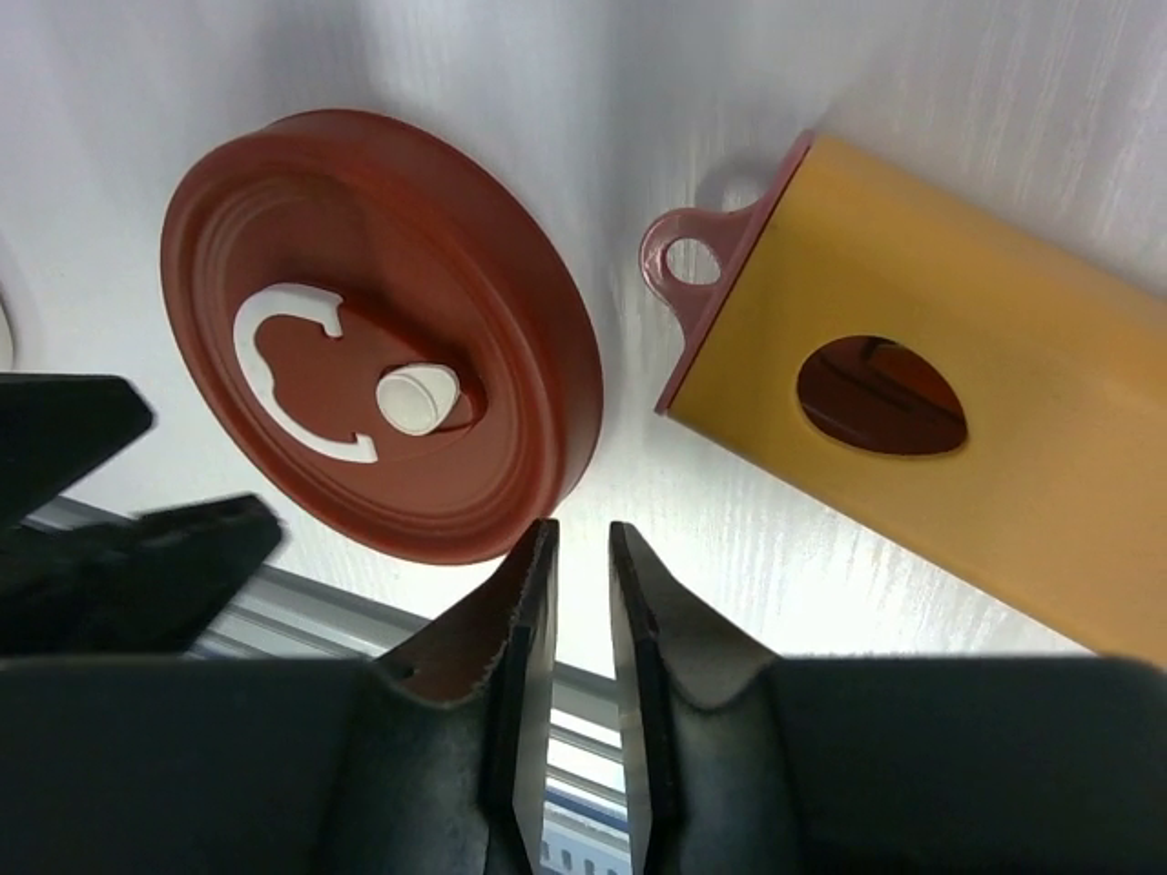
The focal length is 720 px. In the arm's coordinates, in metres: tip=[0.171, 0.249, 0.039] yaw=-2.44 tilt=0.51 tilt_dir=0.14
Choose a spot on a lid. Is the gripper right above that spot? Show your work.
Lid: at (378, 319)
Going straight down, the gripper lands at: (636, 460)
Gap right in the picture ~ -0.054 m
Gap up in the picture ~ 0.035 m
Picture right, in the arm's axes = (cos(yaw), sin(yaw)) = (cos(-2.44), sin(-2.44)) = (-0.764, -0.645)
Picture up, in the arm's axes = (-sin(yaw), cos(yaw)) = (0.645, -0.764)
Move = gap right * picture right + gap up * picture up = -0.054 * (-0.764, -0.645) + 0.035 * (0.645, -0.764) = (0.064, 0.008) m
New position = tip + move = (0.171, 0.249) + (0.064, 0.008) = (0.235, 0.257) m
Length of the move = sqrt(0.064**2 + 0.008**2) = 0.064 m
Lined up (within 0.02 m)? 0.064 >= 0.02, so no
